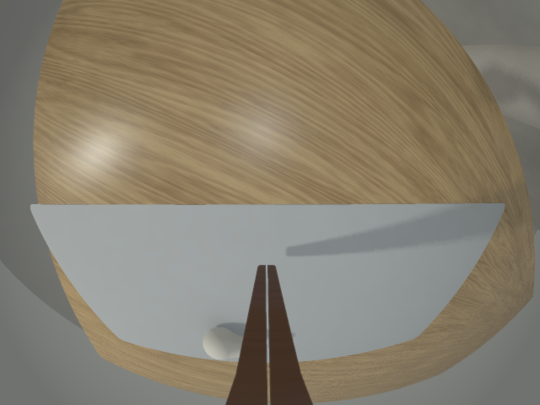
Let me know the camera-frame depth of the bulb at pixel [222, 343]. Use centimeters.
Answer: 12.9 cm
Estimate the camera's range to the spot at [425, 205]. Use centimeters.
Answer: 9.7 cm
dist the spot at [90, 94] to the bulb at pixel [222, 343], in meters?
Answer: 0.173 m
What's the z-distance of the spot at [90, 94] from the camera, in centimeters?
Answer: 6.6 cm
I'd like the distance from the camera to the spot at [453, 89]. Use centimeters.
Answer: 6.6 cm
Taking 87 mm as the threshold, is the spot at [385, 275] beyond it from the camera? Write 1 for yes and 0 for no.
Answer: 1
